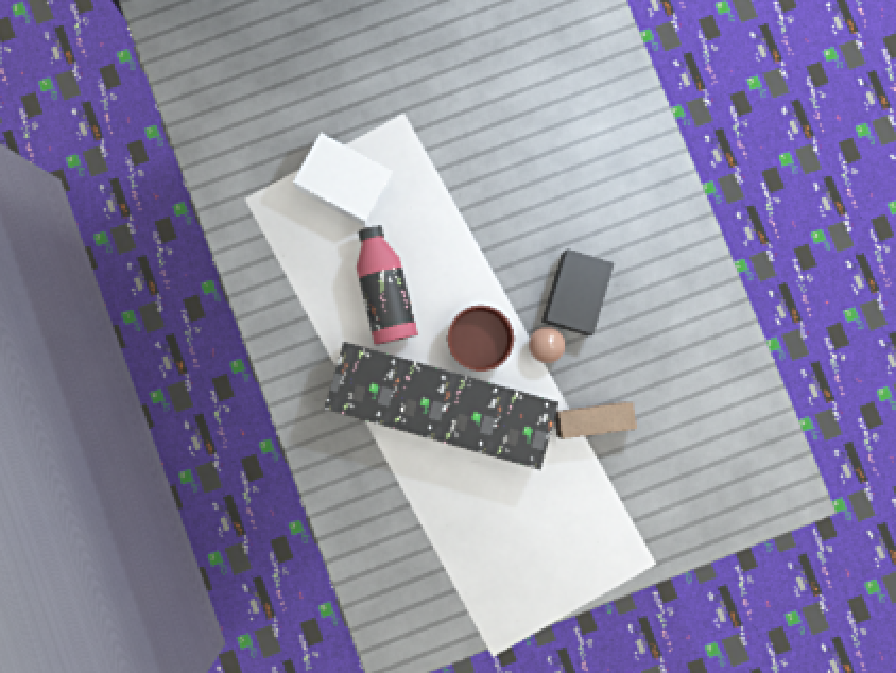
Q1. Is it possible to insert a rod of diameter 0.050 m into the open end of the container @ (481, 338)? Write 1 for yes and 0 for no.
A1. 1

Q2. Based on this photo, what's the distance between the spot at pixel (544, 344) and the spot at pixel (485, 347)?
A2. 0.075 m

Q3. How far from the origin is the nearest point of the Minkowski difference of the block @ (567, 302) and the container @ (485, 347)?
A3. 0.040 m

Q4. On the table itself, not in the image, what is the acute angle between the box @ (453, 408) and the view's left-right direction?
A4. 15°

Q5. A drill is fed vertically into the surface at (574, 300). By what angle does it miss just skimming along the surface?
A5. 90°

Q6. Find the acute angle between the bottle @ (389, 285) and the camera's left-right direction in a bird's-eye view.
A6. 76°

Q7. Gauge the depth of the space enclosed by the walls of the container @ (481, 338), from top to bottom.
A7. 0.030 m

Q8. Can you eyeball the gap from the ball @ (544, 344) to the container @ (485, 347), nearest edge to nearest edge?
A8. 0.019 m

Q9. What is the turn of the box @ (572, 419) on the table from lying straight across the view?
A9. 8°

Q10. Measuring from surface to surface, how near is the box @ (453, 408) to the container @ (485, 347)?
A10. 0.009 m

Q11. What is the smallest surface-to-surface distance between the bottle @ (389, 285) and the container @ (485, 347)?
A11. 0.035 m

